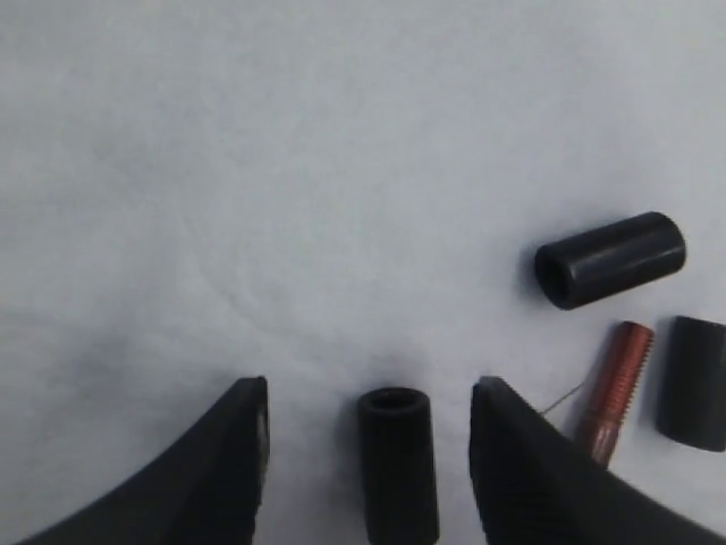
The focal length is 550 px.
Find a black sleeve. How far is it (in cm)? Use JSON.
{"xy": [397, 460], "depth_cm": 12.6}
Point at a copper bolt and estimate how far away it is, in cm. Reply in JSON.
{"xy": [613, 387], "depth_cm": 15.2}
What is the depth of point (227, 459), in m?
0.089
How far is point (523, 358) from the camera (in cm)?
15.7
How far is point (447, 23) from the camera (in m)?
0.142
